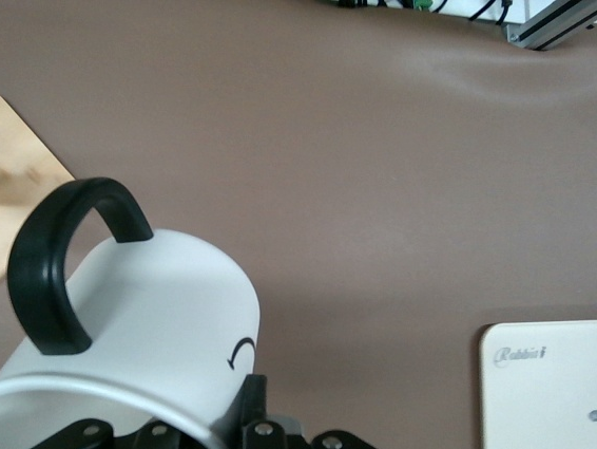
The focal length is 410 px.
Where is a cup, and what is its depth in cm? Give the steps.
Pixel: (146, 337)
Endpoints: (20, 320), (253, 360)
Size in the image = sqrt((253 - 20)^2 + (360 - 320)^2) = 236 px
True size ≈ 8.1 cm
Distance from the camera = focal length * true size / size in the image = 410 * 8.1 / 236 = 14.1 cm
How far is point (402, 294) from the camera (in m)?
0.536
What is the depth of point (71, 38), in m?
0.461
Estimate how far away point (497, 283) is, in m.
0.570
